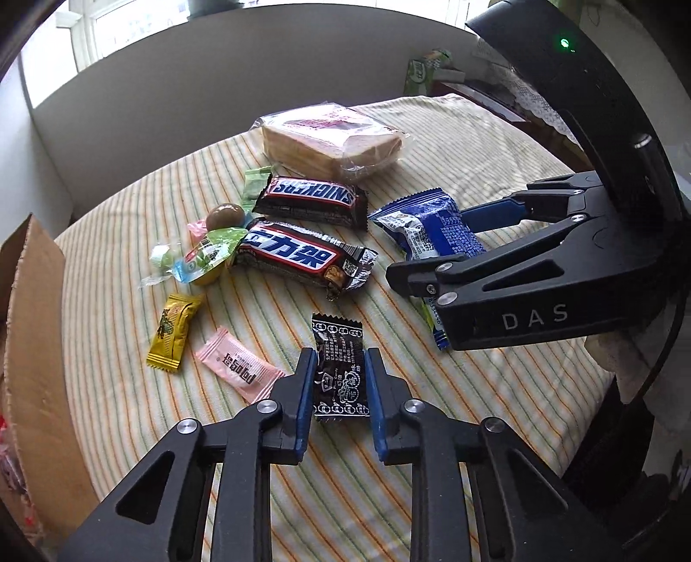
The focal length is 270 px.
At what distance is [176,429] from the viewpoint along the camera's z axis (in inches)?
2.45

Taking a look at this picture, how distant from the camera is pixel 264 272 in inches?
6.09

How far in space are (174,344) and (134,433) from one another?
0.059 m

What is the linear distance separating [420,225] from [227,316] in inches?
4.87

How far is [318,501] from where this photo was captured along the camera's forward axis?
9.0 cm

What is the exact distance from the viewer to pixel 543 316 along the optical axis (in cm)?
5.8

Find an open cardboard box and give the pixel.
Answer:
(35,346)

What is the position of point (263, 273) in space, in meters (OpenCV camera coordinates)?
(-0.046, -0.009, 0.155)

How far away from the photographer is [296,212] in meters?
0.171

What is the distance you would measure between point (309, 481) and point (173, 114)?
72.1 centimetres

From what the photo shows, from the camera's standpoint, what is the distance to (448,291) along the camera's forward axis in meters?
0.085

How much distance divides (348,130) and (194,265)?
0.150 meters

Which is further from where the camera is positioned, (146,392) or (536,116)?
(536,116)

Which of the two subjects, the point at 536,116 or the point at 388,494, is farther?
the point at 536,116

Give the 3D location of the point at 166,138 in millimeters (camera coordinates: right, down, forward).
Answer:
(-431, -369, 476)

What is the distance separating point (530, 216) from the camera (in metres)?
0.128

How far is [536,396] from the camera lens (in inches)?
4.54

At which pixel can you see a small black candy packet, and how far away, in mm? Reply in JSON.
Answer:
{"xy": [339, 372], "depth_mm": 112}

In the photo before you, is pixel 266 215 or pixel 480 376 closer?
pixel 480 376

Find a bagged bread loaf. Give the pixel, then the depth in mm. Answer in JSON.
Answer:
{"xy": [333, 141], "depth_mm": 175}
